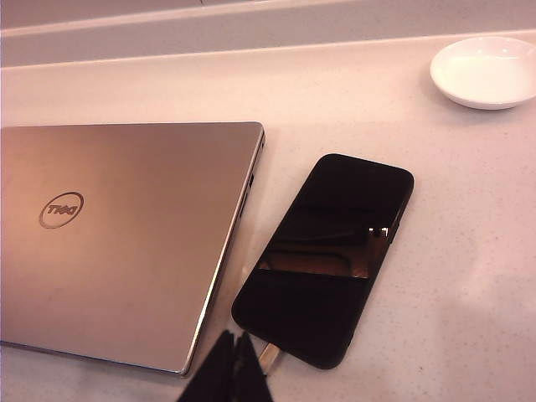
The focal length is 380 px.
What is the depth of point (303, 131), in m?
0.371
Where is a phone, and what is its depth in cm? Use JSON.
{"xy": [300, 301], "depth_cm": 25.0}
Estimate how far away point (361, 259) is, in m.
0.260
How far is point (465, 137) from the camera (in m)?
0.326
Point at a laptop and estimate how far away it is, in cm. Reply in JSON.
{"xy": [121, 213], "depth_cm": 31.7}
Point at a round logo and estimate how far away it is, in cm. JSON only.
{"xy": [64, 207], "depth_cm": 33.7}
